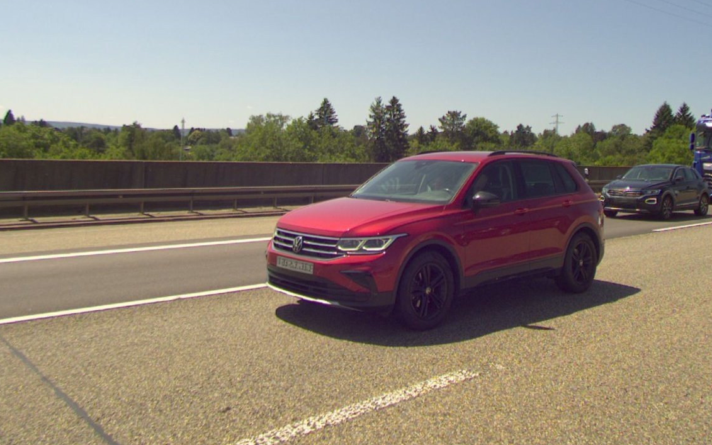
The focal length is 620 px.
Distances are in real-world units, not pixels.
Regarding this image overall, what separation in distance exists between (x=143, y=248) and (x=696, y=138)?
2332 cm

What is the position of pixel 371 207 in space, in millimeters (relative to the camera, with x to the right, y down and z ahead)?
(142, -144, 5992)

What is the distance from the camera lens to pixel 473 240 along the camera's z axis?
6.05 meters

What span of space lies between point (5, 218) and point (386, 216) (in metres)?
11.6

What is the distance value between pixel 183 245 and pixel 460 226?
255 inches

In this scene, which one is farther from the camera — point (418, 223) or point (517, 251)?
point (517, 251)

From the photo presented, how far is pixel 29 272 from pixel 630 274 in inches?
315

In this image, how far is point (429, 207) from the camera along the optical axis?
232 inches

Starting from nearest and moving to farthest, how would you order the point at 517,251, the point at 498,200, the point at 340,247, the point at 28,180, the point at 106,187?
the point at 340,247
the point at 498,200
the point at 517,251
the point at 28,180
the point at 106,187

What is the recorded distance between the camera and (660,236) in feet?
43.4

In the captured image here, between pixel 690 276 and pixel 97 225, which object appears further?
pixel 97 225

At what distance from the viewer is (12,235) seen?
12377 mm

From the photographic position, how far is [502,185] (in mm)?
6969

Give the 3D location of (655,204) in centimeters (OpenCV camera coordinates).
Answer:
(812, -48, 1707)

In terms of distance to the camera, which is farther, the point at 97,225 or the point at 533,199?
the point at 97,225

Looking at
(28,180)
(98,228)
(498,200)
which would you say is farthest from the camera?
(28,180)

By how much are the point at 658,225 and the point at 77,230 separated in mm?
13377

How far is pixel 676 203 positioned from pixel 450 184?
12.5 m

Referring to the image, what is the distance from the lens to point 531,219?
6645 mm

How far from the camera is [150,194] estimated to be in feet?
51.0

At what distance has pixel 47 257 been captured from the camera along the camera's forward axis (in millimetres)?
9585

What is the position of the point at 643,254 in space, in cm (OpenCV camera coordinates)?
(476, 50, 1048)

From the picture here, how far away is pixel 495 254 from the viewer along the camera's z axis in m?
6.28
